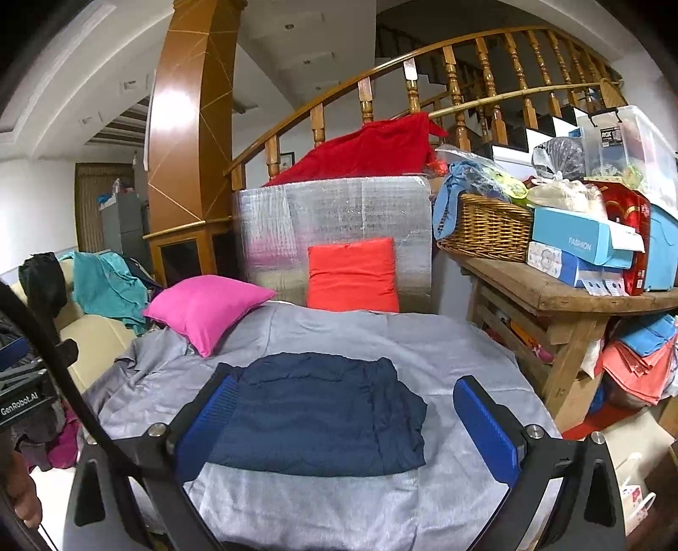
The depth of the point at (339, 429) is 0.413 m.
The segment joining the point at (339, 429) and the point at (416, 463) has a length of 0.146 m.
The Euclidean distance from the point at (348, 281) to the point at (331, 173) measures 0.532 m.
Between the point at (331, 173) and the point at (416, 463), the object deeper in the scene is the point at (331, 173).
The depth of the point at (348, 281) is 1.135 m.
The point at (157, 253) appears at a camera distance of 1.113 m.
Of the point at (165, 197) and the point at (540, 205), the one nearer the lens is the point at (540, 205).
